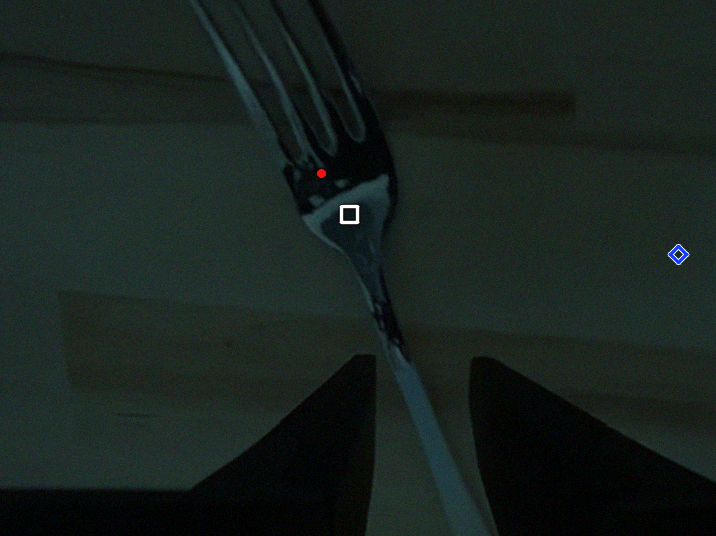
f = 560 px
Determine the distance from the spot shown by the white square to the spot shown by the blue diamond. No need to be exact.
3 inches
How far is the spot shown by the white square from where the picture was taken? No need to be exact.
5 inches
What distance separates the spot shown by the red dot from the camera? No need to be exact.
5 inches
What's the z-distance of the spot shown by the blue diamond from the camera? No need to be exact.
5 inches
